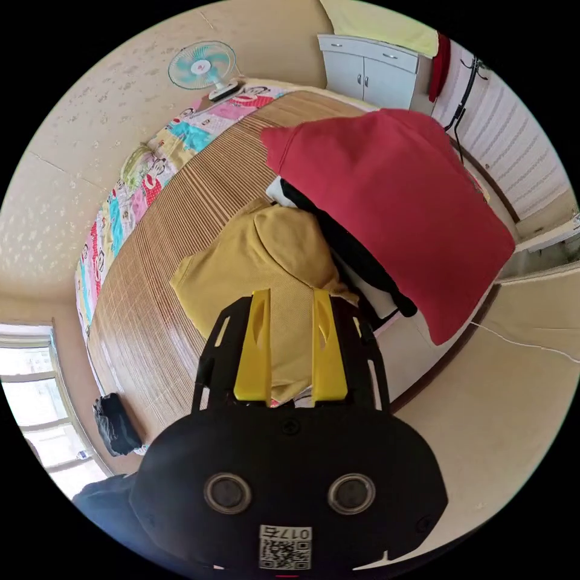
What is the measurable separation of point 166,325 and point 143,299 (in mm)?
162

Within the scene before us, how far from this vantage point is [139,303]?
0.473 metres

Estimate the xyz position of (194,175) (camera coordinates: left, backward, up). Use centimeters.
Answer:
(34.1, -45.6, 42.7)

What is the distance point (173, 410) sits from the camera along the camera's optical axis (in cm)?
42.9

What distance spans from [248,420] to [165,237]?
630 millimetres

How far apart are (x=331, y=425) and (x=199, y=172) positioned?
70.8 centimetres

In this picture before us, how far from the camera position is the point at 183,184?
1.528 feet

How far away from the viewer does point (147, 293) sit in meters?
0.466

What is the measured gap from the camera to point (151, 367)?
453 millimetres

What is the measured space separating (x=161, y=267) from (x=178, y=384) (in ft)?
1.241

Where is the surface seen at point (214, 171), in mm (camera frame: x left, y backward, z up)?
(250, -435, 406)

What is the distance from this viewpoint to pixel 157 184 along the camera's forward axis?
51.6 centimetres

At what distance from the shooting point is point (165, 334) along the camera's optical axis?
1.440 ft

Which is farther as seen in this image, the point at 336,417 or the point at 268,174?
the point at 268,174

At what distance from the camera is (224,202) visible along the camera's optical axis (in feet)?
1.358

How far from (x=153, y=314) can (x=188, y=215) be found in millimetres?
342

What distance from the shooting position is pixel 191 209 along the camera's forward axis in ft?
1.449

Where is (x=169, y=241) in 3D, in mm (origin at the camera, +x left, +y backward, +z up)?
(395, -454, 176)

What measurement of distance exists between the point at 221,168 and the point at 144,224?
1.317ft

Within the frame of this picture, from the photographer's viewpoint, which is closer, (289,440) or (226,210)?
(289,440)

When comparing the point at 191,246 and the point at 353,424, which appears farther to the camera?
the point at 191,246
